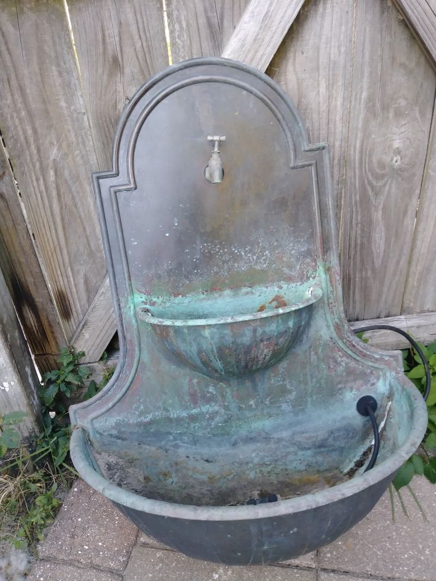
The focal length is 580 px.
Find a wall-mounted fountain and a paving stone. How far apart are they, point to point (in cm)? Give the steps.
Wall-mounted fountain: pixel (234, 331), depth ≈ 75.9 cm
Paving stone: pixel (89, 532), depth ≈ 93.1 cm
Gap in the image plane ≈ 40.2 cm
Depth gap = 93.1 - 75.9 = 17.2 cm
Distance = sqrt(gap in the image plane^2 + depth gap^2) = sqrt(40.2^2 + 17.2^2) = 43.7 cm
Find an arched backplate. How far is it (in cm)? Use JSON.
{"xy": [218, 233], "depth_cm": 82.5}
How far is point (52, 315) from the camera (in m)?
1.045
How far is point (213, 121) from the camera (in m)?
0.793
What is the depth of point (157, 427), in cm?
84.5
